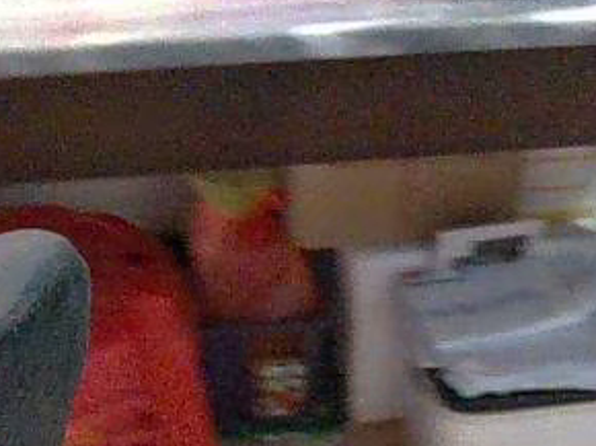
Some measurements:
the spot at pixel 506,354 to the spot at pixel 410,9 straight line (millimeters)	549
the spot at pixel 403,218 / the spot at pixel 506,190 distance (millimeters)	140
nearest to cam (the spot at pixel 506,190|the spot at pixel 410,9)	spot at pixel 410,9
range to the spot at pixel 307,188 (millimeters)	1038
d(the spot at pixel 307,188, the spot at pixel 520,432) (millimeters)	384
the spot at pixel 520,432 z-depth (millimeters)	956
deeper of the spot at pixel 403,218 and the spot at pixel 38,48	spot at pixel 403,218
